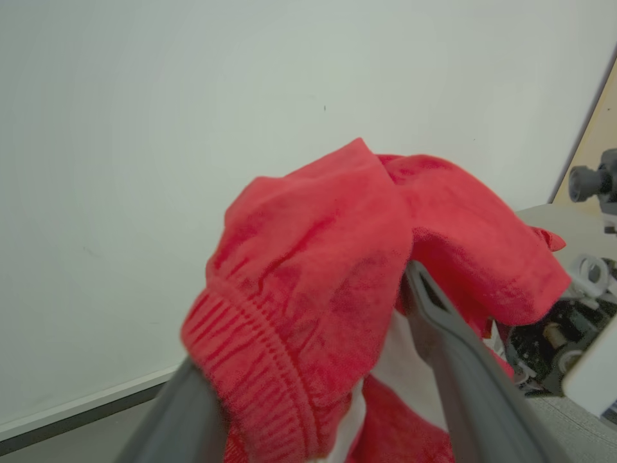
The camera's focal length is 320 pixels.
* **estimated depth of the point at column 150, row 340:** 616 mm.
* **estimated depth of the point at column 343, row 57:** 604 mm.
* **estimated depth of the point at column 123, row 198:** 498 mm.
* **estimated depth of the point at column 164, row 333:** 629 mm.
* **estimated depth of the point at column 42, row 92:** 402 mm.
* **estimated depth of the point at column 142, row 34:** 435 mm.
